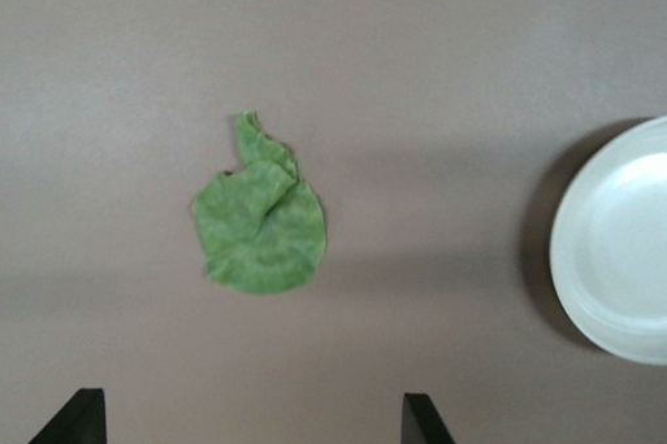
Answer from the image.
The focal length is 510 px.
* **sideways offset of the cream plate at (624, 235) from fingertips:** 0.281 m to the right
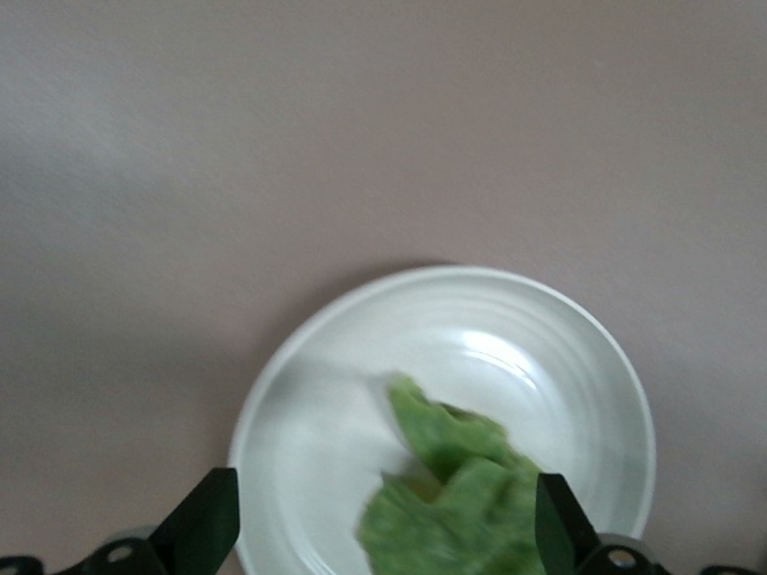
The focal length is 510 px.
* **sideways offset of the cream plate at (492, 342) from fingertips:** 0.044 m to the right
